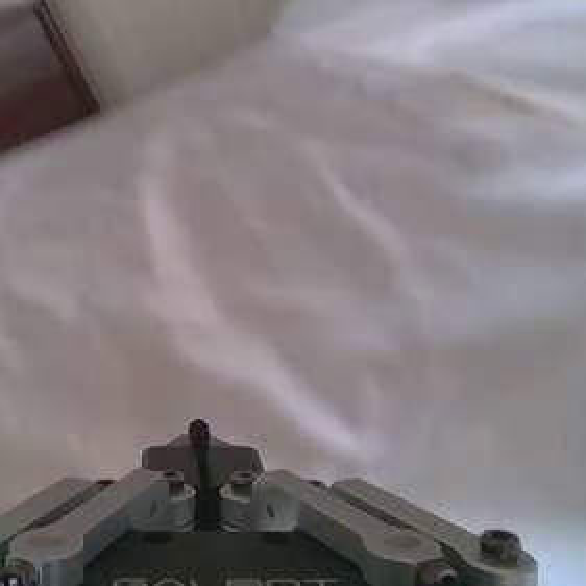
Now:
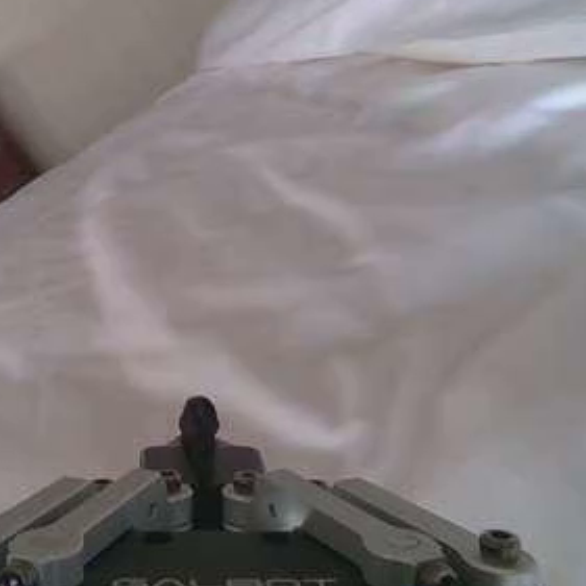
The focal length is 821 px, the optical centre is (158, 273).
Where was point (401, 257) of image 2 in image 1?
[438, 290]
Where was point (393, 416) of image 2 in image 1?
[406, 433]
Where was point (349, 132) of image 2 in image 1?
[410, 150]
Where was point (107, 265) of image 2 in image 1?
[164, 231]
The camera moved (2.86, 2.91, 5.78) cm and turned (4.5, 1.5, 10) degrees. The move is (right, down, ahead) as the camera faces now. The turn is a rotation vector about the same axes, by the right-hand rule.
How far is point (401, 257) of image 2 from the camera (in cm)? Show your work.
Match in image 1: (438, 290)
Lens distortion: small
With the camera's turn undone = (438, 290) rotated by (-4.5, -1.5, -10) degrees = (419, 307)
Parallax in y = 307 − 257 = 50 px
Pixels from centre = 307 − 273 = 34 px
Depth = (focal length × move down − pixels from centre × move ahead) ÷ parallax = (821 × 2.91 − 34 × 5.78) ÷ 50 = (2389.11 − 196.52) ÷ 50 = 2192.59 ÷ 50 = 43.9 cm
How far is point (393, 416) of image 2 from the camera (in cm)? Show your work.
Match in image 1: (406, 433)
Lens distortion: small
With the camera's turn undone = (406, 433) rotated by (-4.5, -1.5, -10) degrees = (416, 455)
Parallax in y = 455 − 416 = 39 px
Pixels from centre = 455 − 273 = 182 px
Depth = (focal length × move down − pixels from centre × move ahead) ÷ parallax = (821 × 2.91 − 182 × 5.78) ÷ 39 = (2389.11 − 1051.96) ÷ 39 = 1337.15 ÷ 39 = 34.3 cm
